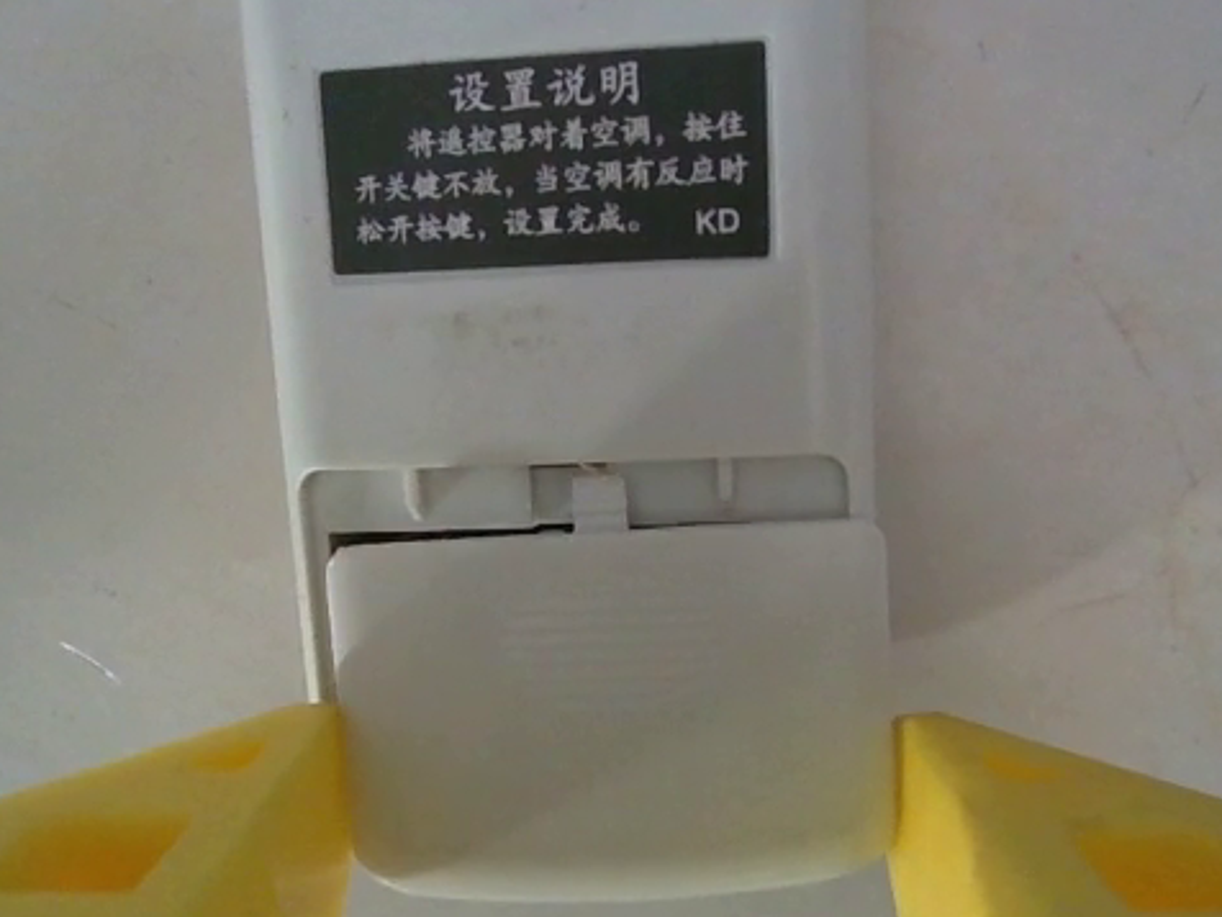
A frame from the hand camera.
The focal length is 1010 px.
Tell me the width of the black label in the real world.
1.7 cm

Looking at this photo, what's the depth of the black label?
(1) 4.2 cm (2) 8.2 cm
2

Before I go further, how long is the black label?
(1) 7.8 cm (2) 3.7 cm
2

